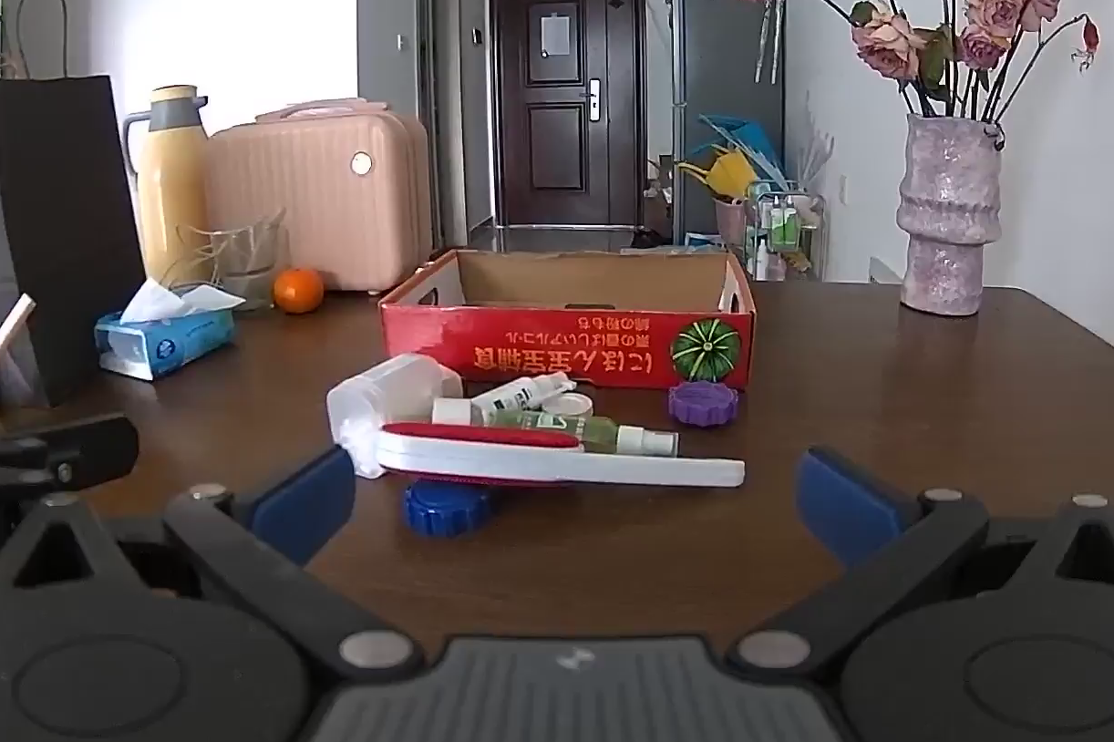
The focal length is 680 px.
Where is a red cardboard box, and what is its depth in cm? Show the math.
Position in the image: (598, 317)
Opposite edges: (381, 316), (753, 320)
Span in pixels = √((753 - 381)² + (320 - 316)²) = 372 px
Actual span ≈ 32.2 cm
Distance from the camera = focal length · actual span / span in pixels = 680 · 32.2 / 372 = 58.9 cm
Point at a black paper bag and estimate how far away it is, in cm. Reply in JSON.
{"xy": [36, 214], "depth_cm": 50.7}
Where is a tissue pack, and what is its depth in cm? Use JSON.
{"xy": [147, 350], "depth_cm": 57.4}
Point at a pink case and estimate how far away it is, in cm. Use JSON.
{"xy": [345, 165], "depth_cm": 80.9}
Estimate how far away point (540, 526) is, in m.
0.393
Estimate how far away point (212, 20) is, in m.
2.893
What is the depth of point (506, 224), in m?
5.324
